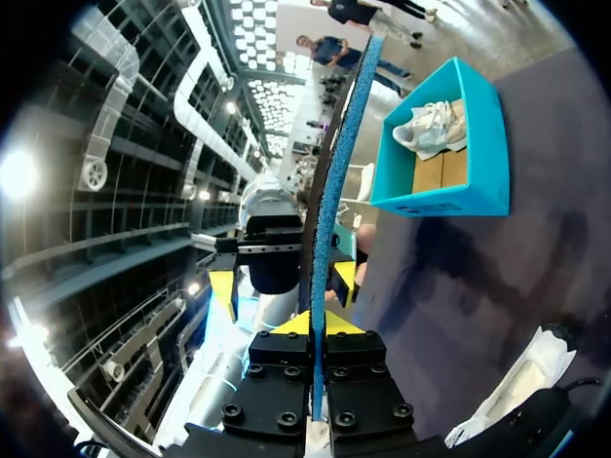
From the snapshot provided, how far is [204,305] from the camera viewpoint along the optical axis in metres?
6.207

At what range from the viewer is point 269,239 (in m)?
0.214

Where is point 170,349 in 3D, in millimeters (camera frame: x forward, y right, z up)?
(4839, -4600, -3898)

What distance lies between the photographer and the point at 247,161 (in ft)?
25.314

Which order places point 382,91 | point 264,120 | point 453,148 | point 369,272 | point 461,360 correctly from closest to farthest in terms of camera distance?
point 461,360
point 453,148
point 369,272
point 382,91
point 264,120

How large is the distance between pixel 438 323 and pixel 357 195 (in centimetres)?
203.4

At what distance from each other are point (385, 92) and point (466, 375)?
12.848 ft

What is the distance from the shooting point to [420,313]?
42.2cm

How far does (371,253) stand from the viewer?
80.3cm

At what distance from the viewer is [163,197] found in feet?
15.926

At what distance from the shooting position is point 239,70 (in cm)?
529.0

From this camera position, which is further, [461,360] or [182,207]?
[182,207]

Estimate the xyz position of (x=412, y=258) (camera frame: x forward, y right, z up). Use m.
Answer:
(0.520, 0.302, -0.083)

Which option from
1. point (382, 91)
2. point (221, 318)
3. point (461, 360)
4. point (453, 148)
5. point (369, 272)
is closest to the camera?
point (461, 360)

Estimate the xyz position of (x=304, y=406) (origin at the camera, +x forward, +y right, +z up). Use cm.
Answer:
(4.7, -0.1, -5.6)

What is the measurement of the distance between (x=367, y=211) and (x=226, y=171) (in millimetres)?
6192

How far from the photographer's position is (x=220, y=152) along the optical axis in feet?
19.777

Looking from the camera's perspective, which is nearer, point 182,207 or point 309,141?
point 182,207

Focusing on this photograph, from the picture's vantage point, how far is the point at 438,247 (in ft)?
1.382

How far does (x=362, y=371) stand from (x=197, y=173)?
7010mm

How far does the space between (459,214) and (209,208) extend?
25.271ft

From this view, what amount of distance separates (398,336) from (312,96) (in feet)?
24.210
